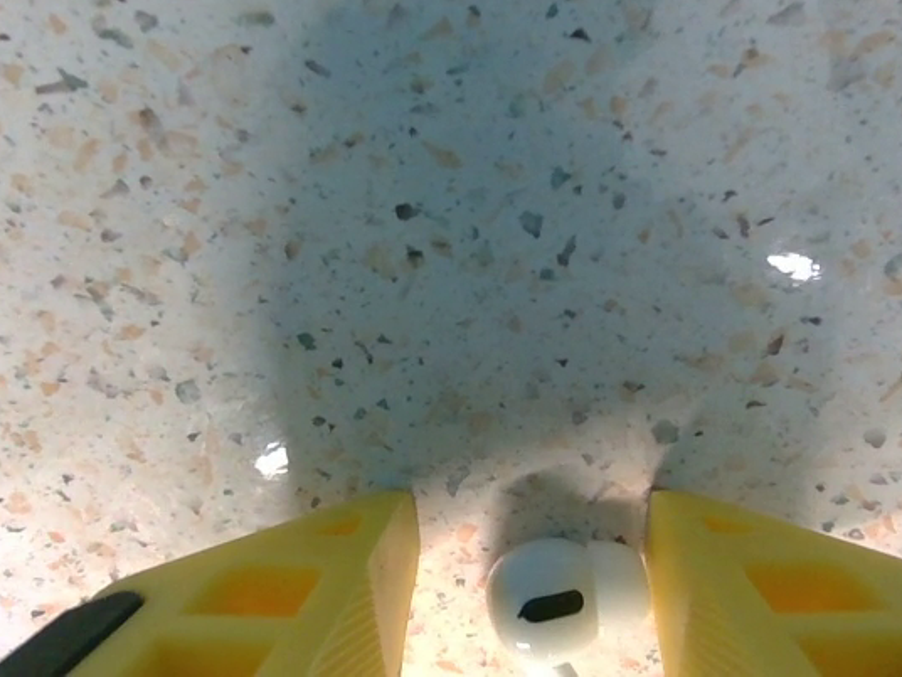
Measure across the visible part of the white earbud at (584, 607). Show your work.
Physical size ≈ 2.2 cm
Opposite edges: (490, 607), (648, 607)
Size in pixels = 648 - 490 = 158 px
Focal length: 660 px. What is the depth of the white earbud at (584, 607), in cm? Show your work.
Distance = focal length × physical size / size in pixels = 660 × 2.2 / 158 = 9.2 cm
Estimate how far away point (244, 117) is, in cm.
7.0
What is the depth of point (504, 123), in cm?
7.0
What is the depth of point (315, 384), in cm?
8.3
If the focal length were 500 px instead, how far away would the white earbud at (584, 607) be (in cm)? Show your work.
Distance = focal length × physical size / size in pixels = 500 × 2.2 / 158 = 7.0 cm
